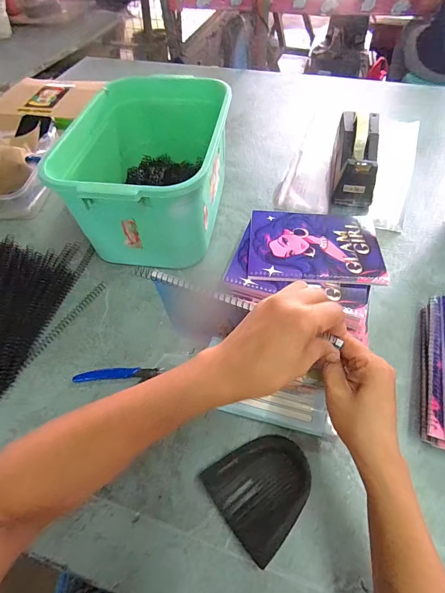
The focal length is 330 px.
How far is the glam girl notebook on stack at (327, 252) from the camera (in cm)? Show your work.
Edges: (248, 248), (382, 254)
Real size ~ 20.7 cm
Apparent size = sqrt((382 - 248)**2 + (254 - 248)**2) = 134 px
Depth = focal length * real size / apparent size = 330 * 20.7 / 134 = 51.0 cm
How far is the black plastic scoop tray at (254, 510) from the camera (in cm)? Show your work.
Edges: (207, 466), (269, 563)
Real size ~ 12.8 cm
Apparent size = sqrt((269 - 207)**2 + (563 - 466)**2) = 115 px
Depth = focal length * real size / apparent size = 330 * 12.8 / 115 = 36.7 cm
